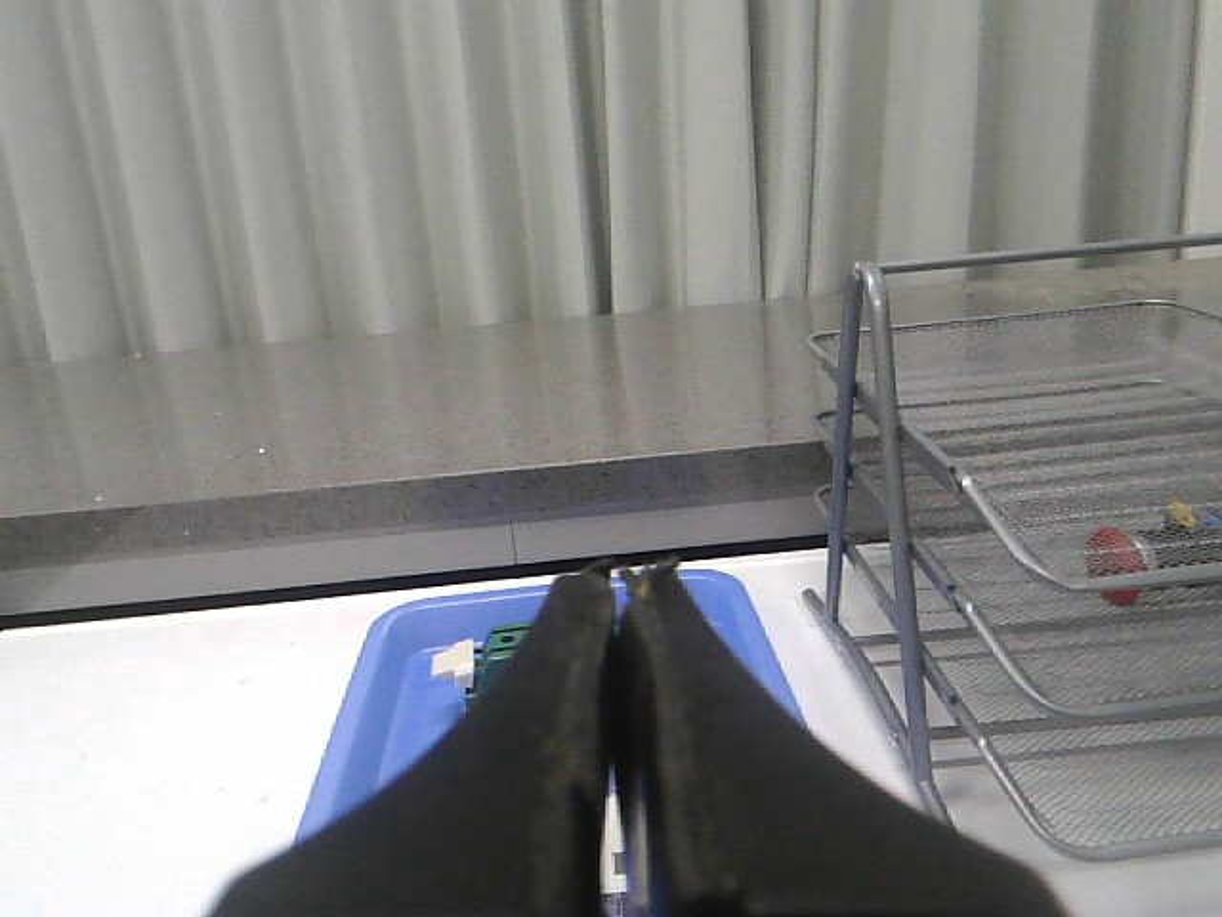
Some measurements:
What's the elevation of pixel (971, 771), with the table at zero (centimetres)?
0.0
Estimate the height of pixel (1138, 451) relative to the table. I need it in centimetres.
14.7
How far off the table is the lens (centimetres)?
35.7
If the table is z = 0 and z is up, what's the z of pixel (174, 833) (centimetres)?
0.0
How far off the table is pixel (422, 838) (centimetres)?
31.1
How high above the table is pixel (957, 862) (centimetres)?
31.0
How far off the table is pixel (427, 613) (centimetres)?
2.6
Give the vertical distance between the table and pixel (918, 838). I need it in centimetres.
31.0
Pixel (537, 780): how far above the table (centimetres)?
30.9
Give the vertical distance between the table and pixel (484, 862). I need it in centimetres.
31.1
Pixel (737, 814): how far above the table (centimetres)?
31.0
